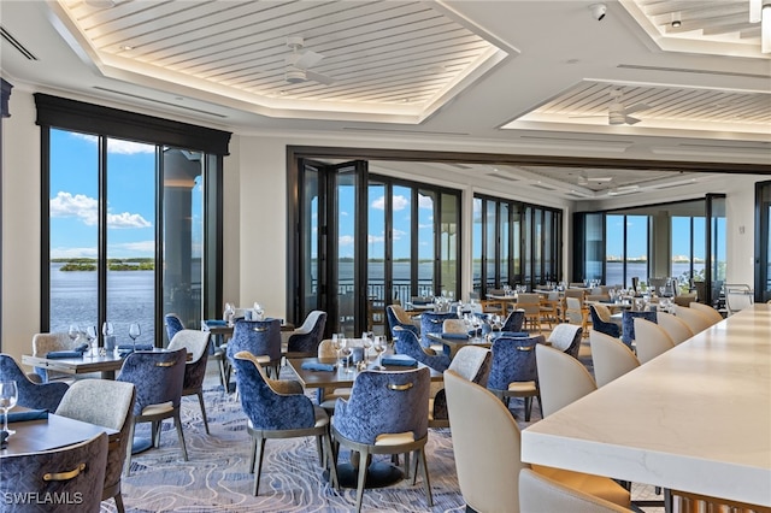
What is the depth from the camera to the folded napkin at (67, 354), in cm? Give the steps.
Edge pixels: (46, 355), (83, 353)
True size across the view ≈ 31.6 cm
Apparent size = √((83 - 46)² + (355 - 353)²) = 37 px
Focal length ≈ 610 px
Distance from the camera = focal length · true size / apparent size = 610 · 31.6 / 37 = 521.0 cm
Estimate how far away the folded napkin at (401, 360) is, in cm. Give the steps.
Edge pixels: (379, 360), (417, 361)
True size across the view ≈ 28.2 cm
Apparent size = √((417 - 379)² + (361 - 360)²) = 38 px
Distance from the camera = focal length · true size / apparent size = 610 · 28.2 / 38 = 452.7 cm
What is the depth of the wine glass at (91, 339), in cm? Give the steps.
Edge pixels: (90, 325), (94, 356)
True size across the view ≈ 28.2 cm
Apparent size = √((94 - 90)² + (356 - 325)²) = 31 px
Distance from the camera = focal length · true size / apparent size = 610 · 28.2 / 31 = 554.9 cm
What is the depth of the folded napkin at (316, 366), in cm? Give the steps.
Edge pixels: (302, 363), (336, 369)
True size across the view ≈ 26.0 cm
Apparent size = √((336 - 302)² + (369 - 363)²) = 35 px
Distance from the camera = focal length · true size / apparent size = 610 · 26.0 / 35 = 453.1 cm
